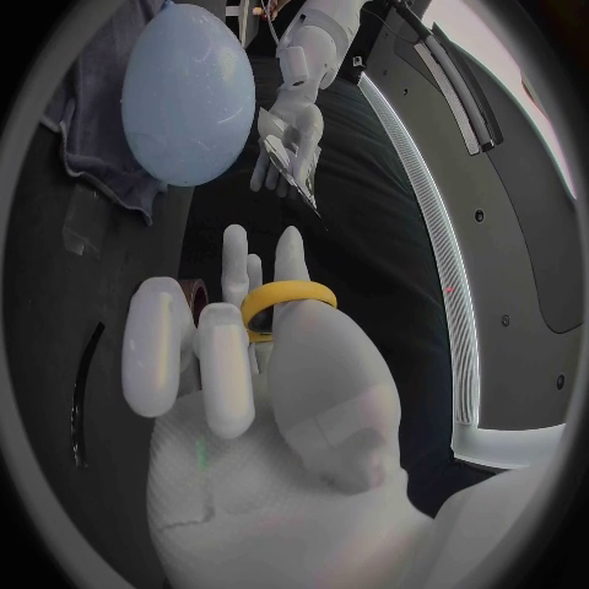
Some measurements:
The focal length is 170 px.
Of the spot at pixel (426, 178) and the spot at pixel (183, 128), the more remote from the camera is the spot at pixel (426, 178).
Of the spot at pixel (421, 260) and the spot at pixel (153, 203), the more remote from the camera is the spot at pixel (421, 260).
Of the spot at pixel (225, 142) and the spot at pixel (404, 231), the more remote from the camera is the spot at pixel (404, 231).
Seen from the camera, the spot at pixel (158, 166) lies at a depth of 13.4 centimeters.
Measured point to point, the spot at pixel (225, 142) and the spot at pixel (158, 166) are 8.3 centimeters apart.
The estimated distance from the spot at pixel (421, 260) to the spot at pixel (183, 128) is 145.0 centimeters.
